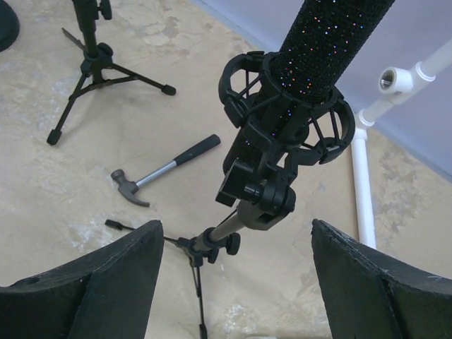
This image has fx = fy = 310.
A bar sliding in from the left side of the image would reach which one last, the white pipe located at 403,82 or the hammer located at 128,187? The white pipe
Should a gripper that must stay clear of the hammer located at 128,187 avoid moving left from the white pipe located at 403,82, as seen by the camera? Yes
